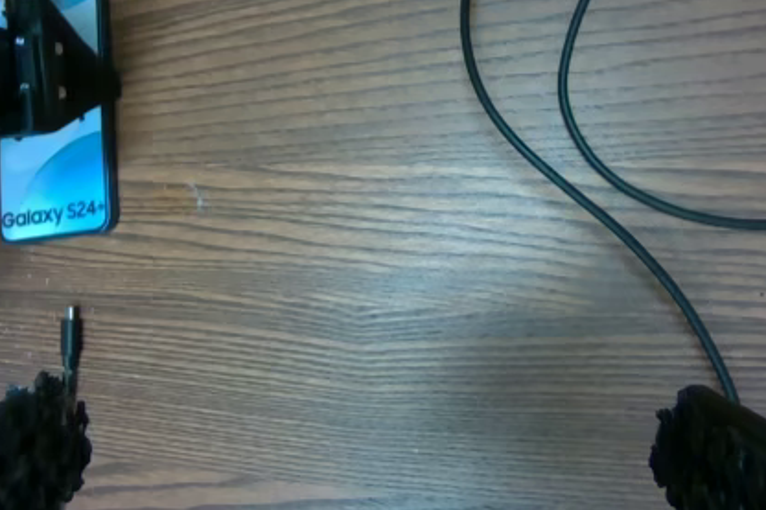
[request] Which side of the fingers is the phone at pixel <59, 166> on, and how far over in millimeters?
[reply] left: 187
[request] tcp to the phone at pixel <59, 166> along the approach axis, how far
(Unit: millimeters) Digits only.
[reply] 244
